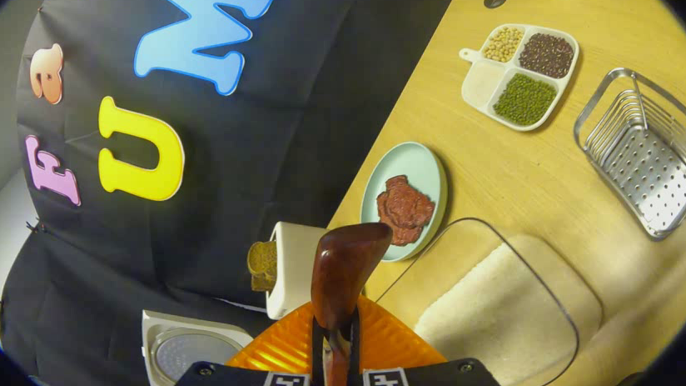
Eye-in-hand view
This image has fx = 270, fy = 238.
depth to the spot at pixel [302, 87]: 56 centimetres
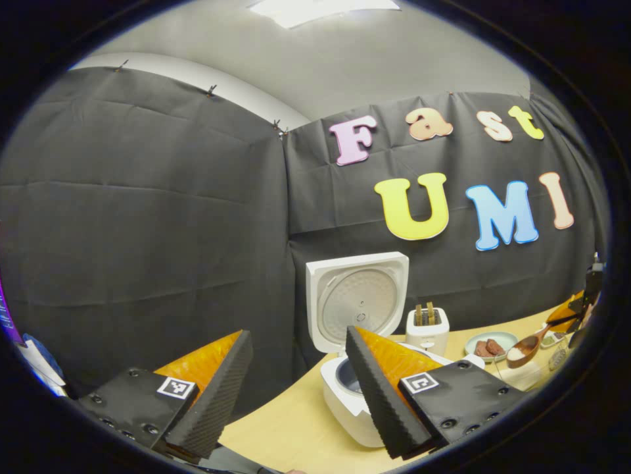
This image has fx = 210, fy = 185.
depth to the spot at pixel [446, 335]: 45 centimetres
